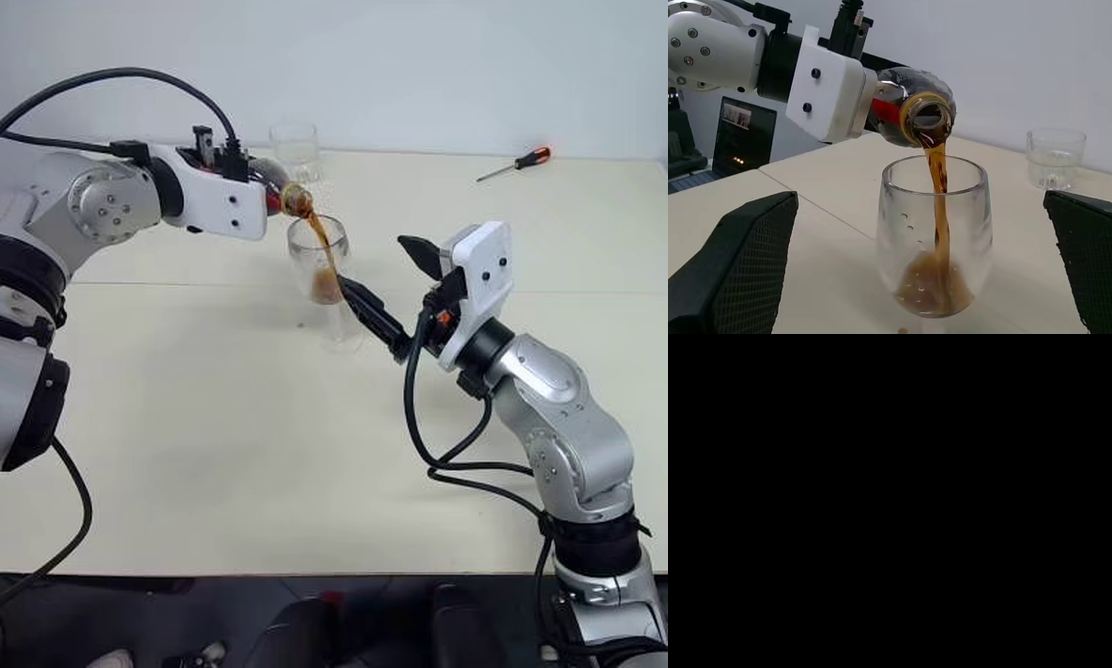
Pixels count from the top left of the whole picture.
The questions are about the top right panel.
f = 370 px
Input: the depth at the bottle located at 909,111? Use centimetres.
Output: I'd say 21.0 centimetres.
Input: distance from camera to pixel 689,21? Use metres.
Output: It's 0.209 metres away.
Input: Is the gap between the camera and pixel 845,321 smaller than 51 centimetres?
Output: yes
